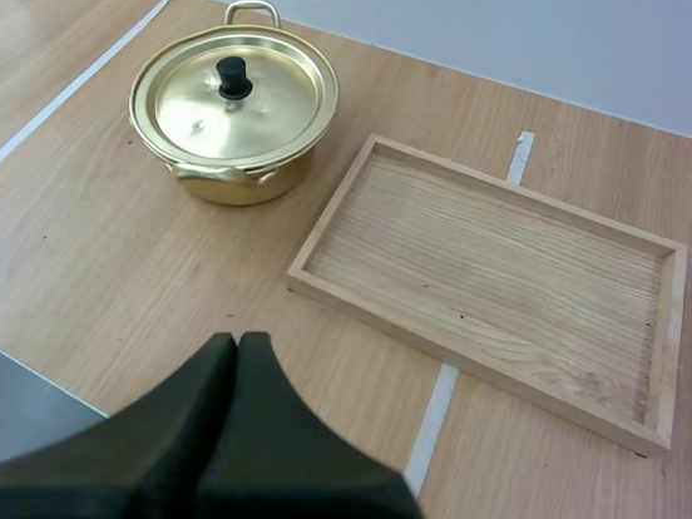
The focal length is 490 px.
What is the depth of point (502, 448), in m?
0.31
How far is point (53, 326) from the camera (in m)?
0.36
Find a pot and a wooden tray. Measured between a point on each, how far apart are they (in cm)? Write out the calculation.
Pot: pixel (233, 104), depth ≈ 38.3 cm
Wooden tray: pixel (550, 300), depth ≈ 35.8 cm
Gap across the image ≈ 28.2 cm
Depth gap = 38.3 - 35.8 = 2.5 cm
Distance = sqrt(gap across the image^2 + depth gap^2) = sqrt(28.2^2 + 2.5^2) = 28.3 cm
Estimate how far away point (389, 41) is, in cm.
53.0
